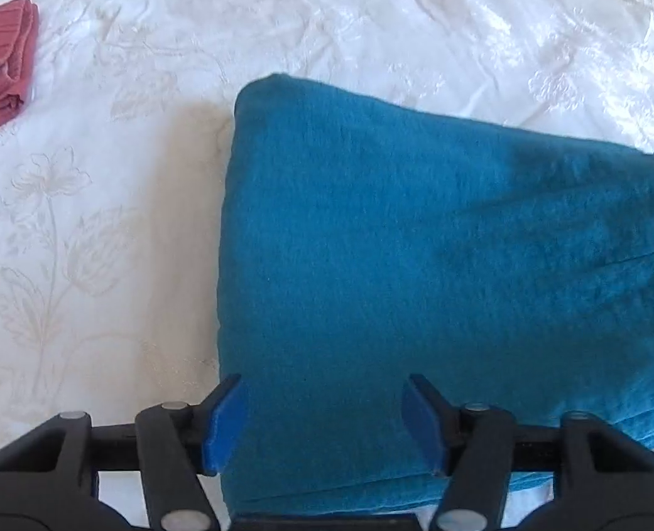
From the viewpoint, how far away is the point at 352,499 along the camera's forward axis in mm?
167

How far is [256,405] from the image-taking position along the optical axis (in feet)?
0.61

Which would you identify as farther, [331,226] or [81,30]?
[81,30]

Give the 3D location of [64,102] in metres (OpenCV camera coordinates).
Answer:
(-0.209, -0.131, 0.316)

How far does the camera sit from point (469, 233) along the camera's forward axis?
0.24 metres

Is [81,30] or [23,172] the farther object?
[81,30]

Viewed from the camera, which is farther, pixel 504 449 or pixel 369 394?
pixel 369 394

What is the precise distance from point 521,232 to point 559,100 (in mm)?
174

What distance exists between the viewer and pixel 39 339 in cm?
23.0

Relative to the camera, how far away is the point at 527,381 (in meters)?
0.20

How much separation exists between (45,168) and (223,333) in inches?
7.78

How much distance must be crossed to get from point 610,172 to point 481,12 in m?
0.25

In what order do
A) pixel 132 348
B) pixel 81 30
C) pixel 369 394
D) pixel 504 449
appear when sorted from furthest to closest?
pixel 81 30, pixel 132 348, pixel 369 394, pixel 504 449

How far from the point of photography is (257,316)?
0.21 m

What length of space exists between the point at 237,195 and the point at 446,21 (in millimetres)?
281

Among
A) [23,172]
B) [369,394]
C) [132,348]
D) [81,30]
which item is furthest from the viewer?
[81,30]

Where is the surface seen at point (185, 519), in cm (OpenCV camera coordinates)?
(-2.1, 3.8, 6.0)

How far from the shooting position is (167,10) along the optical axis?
0.37 meters

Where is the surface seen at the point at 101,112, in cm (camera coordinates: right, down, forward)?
(-16.8, -11.6, 30.8)

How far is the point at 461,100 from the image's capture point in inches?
12.78

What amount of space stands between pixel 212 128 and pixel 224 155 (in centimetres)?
2.7

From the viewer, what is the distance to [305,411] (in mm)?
188

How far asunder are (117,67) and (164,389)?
0.877ft
